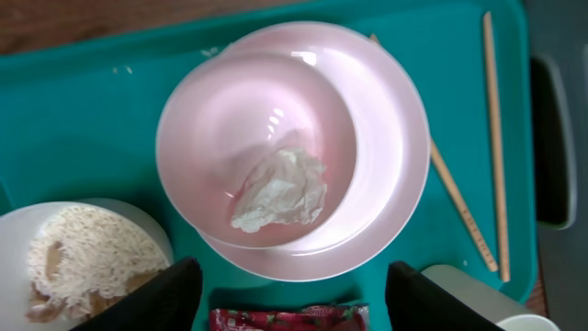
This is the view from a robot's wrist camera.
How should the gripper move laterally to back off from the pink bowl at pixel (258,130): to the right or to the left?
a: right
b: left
a: right
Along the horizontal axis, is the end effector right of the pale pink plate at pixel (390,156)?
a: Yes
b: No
b: No
